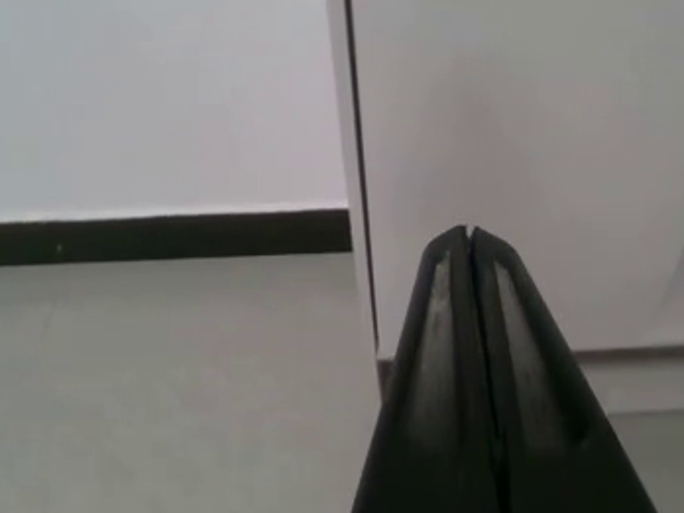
Which object has the greater depth, point 386,278 or the floor at 85,429?
=> Farther: the floor at 85,429
Is point 134,217 in front of point 297,30, as seen from the camera? Answer yes or no.
=> no
What's the distance between the floor at 85,429 and point 284,175?
=> Roughly 312mm.
Let me know the depth of point 284,175.
=> The depth is 678mm.
the depth at point 16,225?
=> 725mm.
how far away is point 390,264 from point 386,278
=> Looks like 14mm.
What's the camera depth reading for point 390,264?
=> It's about 425mm away.
What depth does the camera see point 282,460 at?
=> Somewhere near 597mm.
